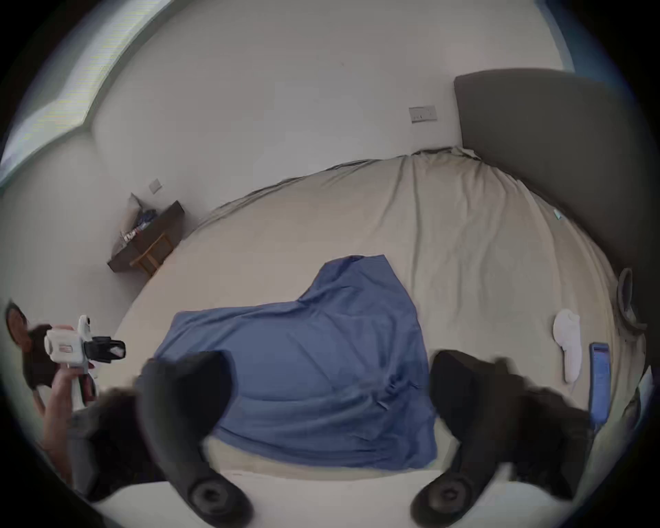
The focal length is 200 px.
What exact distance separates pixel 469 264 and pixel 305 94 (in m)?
1.203

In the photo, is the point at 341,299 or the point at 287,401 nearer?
the point at 287,401

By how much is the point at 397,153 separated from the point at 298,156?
0.638 metres

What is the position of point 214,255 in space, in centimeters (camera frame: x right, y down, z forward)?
(-55.0, -4.3, 83.1)

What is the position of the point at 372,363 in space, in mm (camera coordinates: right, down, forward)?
(73, 171, 307)

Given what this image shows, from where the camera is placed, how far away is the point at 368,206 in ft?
2.399

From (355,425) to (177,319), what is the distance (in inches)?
26.31

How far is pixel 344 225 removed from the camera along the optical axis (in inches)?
26.40

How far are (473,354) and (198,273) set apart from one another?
0.986 metres

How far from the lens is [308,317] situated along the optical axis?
0.418 meters

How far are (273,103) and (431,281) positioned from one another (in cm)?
126.9

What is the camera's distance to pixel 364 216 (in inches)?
26.79

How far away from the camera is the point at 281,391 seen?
0.305 metres

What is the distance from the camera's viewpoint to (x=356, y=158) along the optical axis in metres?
1.129

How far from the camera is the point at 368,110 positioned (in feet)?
2.983

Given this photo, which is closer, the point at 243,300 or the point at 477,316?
the point at 477,316

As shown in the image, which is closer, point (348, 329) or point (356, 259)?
point (348, 329)

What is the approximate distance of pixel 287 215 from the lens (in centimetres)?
88.9

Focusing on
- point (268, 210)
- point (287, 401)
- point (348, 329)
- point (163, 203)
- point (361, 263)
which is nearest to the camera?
point (287, 401)

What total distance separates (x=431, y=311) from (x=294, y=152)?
1.207 metres

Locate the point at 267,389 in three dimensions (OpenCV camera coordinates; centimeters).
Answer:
(-11.9, 23.8, 31.2)

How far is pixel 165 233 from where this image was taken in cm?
115.4

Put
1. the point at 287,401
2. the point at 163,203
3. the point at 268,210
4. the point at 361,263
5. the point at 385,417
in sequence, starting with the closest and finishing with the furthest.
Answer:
the point at 385,417
the point at 287,401
the point at 361,263
the point at 268,210
the point at 163,203
